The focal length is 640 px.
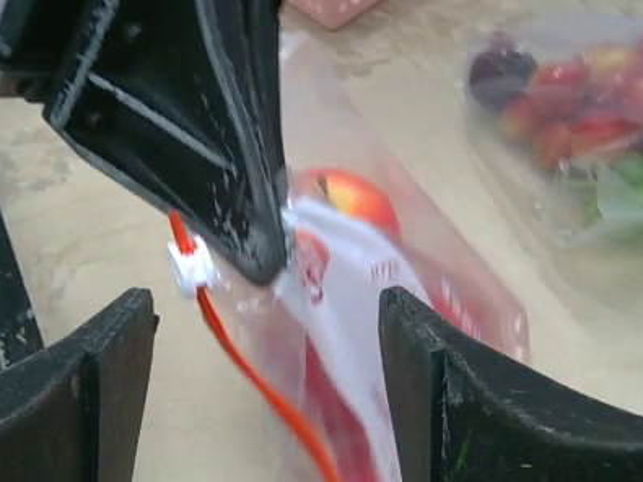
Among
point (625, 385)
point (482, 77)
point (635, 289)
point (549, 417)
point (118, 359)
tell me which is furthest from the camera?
point (482, 77)

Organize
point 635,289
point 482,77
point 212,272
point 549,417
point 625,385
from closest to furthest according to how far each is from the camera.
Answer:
1. point 549,417
2. point 212,272
3. point 625,385
4. point 635,289
5. point 482,77

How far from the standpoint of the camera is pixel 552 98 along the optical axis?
0.425 metres

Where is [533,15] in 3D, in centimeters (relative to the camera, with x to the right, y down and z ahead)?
(18.4, -19.8, 57.0)

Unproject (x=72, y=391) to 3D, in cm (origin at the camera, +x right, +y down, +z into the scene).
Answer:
(-3.5, 2.1, 8.7)

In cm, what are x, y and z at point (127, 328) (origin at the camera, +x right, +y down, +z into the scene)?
(-3.7, 1.6, 11.8)

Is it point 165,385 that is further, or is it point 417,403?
point 165,385

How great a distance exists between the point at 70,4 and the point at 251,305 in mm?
102

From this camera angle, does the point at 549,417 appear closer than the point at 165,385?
Yes

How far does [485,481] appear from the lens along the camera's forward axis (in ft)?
0.257

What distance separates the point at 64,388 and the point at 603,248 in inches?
16.25

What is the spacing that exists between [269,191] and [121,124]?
5.2cm

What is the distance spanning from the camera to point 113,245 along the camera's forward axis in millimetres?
487

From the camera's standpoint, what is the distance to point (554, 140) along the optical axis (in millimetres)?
428

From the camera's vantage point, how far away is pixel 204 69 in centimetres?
17.6

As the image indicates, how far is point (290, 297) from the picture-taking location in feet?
0.612

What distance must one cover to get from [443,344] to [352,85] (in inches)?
18.40

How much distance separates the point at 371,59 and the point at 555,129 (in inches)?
7.68

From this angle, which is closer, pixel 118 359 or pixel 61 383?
pixel 61 383

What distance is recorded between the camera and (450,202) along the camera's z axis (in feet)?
1.541

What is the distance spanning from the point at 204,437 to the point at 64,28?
28.3 cm

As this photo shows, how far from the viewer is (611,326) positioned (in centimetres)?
40.3

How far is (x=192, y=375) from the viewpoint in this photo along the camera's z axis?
0.418 m
